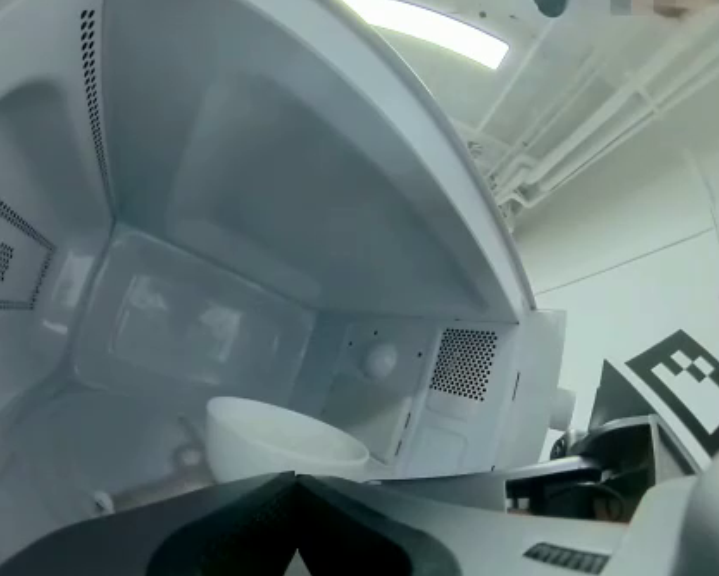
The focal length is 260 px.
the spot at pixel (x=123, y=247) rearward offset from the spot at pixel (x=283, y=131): 10.6 cm.
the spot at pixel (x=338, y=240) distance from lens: 16.9 cm.
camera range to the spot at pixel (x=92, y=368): 16.5 cm.
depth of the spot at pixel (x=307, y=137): 9.5 cm.
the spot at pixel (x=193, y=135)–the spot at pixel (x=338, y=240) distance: 10.0 cm.
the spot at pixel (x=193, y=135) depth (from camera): 10.0 cm.
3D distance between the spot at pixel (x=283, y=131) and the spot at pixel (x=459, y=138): 7.4 cm.
